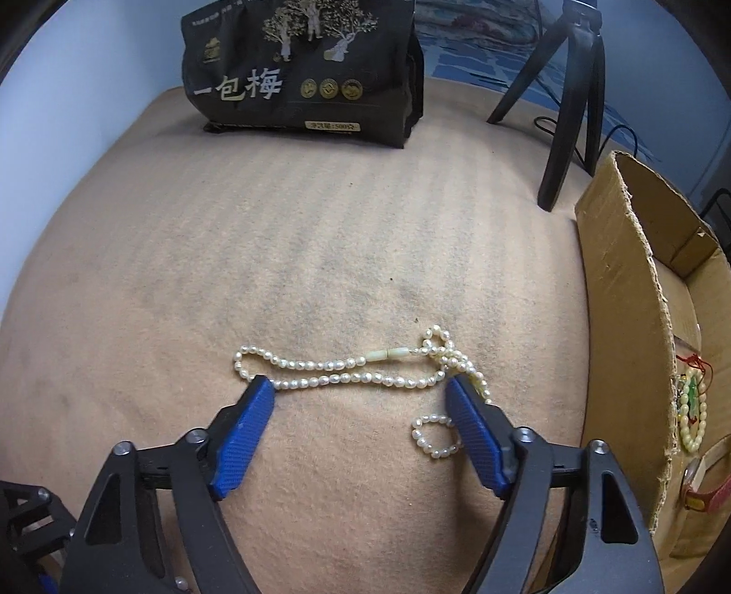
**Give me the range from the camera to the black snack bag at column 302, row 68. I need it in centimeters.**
Around 16.1 centimeters

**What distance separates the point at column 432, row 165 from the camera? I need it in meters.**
Around 0.183 meters

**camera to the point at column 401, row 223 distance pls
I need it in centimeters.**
Around 15.4 centimeters

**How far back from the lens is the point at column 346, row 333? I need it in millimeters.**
Around 124 millimeters

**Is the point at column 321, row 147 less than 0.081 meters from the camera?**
No

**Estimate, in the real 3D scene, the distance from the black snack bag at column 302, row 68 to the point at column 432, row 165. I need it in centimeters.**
Around 12.8 centimeters

